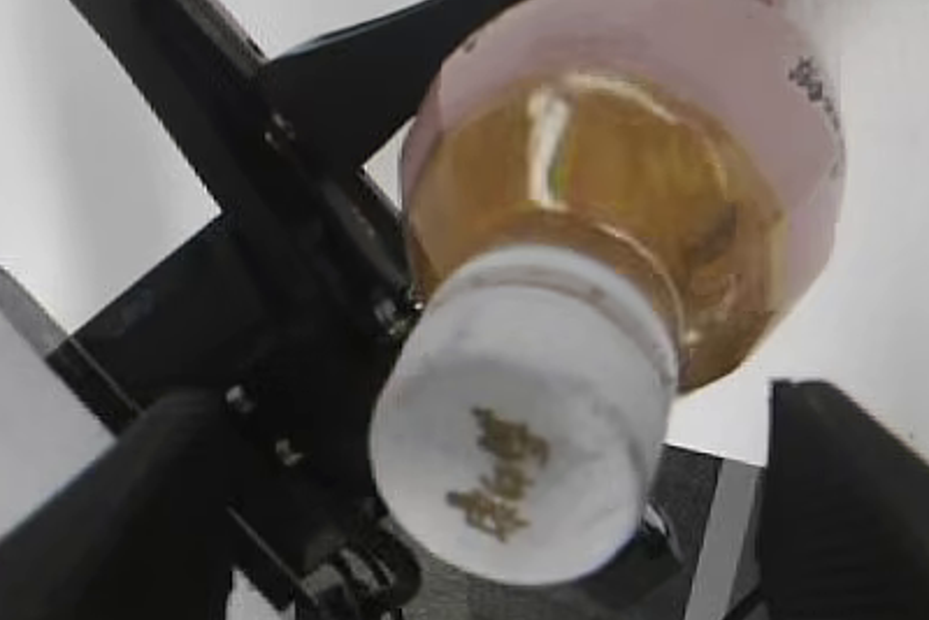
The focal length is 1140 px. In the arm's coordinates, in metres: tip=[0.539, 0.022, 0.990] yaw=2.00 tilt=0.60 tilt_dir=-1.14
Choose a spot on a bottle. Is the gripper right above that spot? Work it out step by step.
Bottle: pixel (625, 152)
Spot straight below the gripper: (500, 469)
Error right in the picture ≈ -0.007 m (measured in the arm's xy plane; from this camera angle, the point appears right of the landing spot)
Error up in the picture ≈ 0.023 m
Picture right, in the arm's axes = (cos(yaw), sin(yaw)) = (cos(2.00), sin(2.00)) = (-0.416, 0.909)
Picture up, in the arm's axes = (-sin(yaw), cos(yaw)) = (-0.909, -0.416)
Move = error right × picture right + error up × picture up = -0.007 × (-0.416, 0.909) + 0.023 × (-0.909, -0.416) = (-0.018, -0.016) m
New position = tip + move = (0.539, 0.022) + (-0.018, -0.016) = (0.521, 0.006) m
Length of the move = √((-0.018)² + (-0.016)²) = 0.024 m
Lined up (within 0.02 m)? 0.024 ≥ 0.02, so no
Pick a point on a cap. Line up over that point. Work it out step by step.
Cap: pixel (521, 414)
Spot straight below the gripper: (500, 469)
Error right in the picture ≈ 0.002 m
Error up in the picture ≈ 0.007 m
Picture right, in the arm's axes = (cos(yaw), sin(yaw)) = (cos(2.00), sin(2.00)) = (-0.416, 0.909)
Picture up, in the arm's axes = (-sin(yaw), cos(yaw)) = (-0.909, -0.416)
Move = error right × picture right + error up × picture up = 0.002 × (-0.416, 0.909) + 0.007 × (-0.909, -0.416) = (-0.007, -0.001) m
New position = tip + move = (0.539, 0.022) + (-0.007, -0.001) = (0.532, 0.021) m
Length of the move = √((-0.007)² + (-0.001)²) = 0.007 m
Lined up before the move (within 0.02 m)? 0.007 < 0.02, so yes
